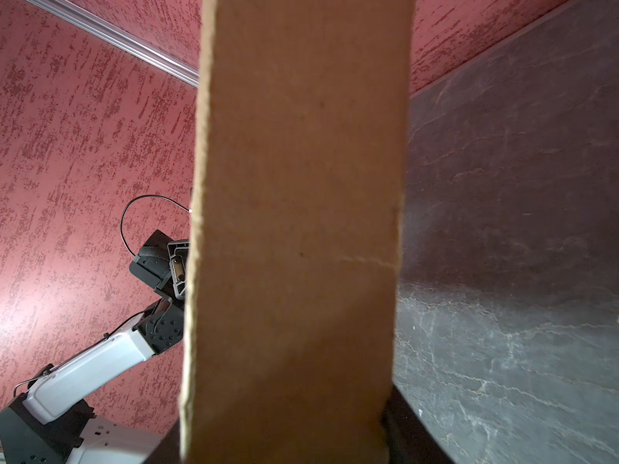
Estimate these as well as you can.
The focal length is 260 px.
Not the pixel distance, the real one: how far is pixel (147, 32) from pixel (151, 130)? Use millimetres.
roughly 214 mm
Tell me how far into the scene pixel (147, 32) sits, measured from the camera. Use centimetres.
Looks like 59.6 cm.
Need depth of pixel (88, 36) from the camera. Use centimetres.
Roughly 61.6 cm from the viewpoint.
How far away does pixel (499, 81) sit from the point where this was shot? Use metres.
Approximately 0.331 m.
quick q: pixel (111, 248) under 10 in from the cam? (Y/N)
N.
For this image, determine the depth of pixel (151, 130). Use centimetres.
It's about 68.6 cm away.
